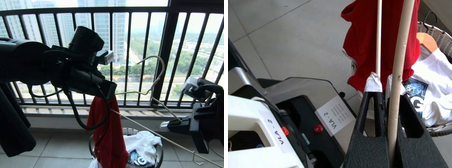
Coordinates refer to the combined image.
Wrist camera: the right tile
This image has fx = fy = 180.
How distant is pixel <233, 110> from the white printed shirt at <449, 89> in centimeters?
Roughly 49.5 centimeters in a straight line.
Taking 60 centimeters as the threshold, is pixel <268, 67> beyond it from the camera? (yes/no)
yes
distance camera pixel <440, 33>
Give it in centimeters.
The depth is 55.4 centimeters.
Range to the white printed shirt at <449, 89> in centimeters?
About 47.2 centimeters from the camera.
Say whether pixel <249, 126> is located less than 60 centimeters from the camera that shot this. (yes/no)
yes
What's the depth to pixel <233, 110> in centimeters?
Depth: 32.3 centimeters.
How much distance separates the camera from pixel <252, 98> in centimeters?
I'd say 42.8 centimeters.
